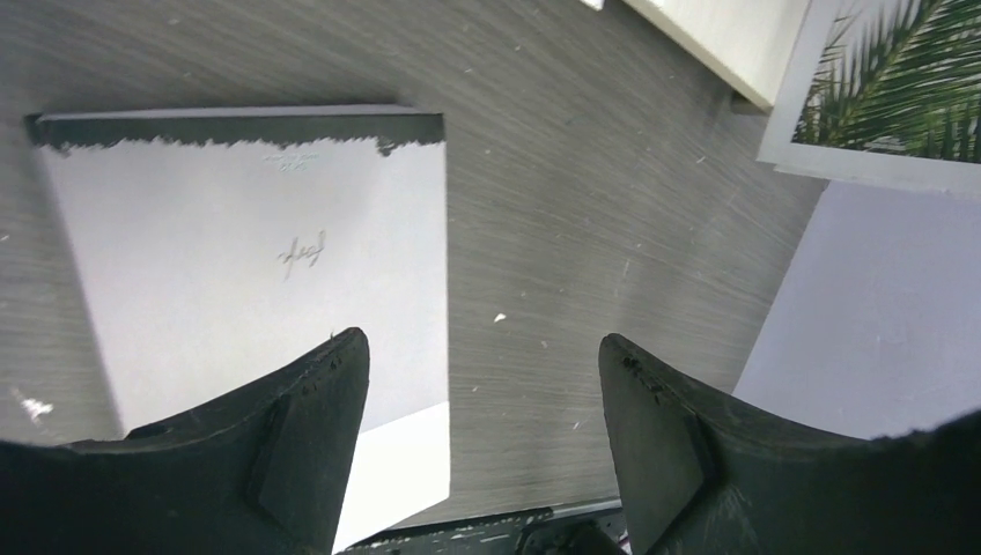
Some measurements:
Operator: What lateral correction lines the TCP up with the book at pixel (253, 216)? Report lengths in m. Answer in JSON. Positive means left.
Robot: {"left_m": 0.107}
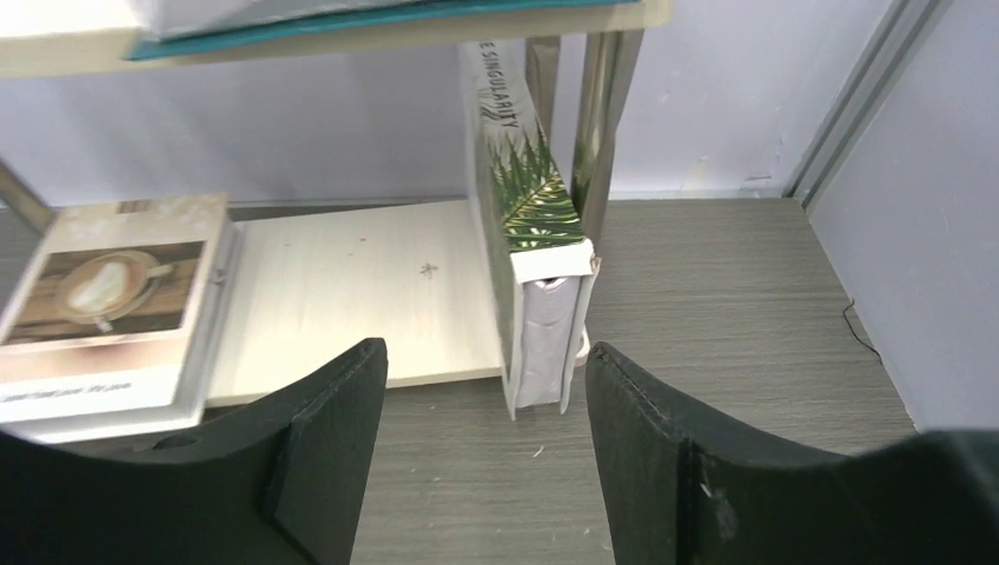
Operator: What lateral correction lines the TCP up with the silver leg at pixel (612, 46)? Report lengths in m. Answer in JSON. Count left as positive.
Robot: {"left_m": -0.052}
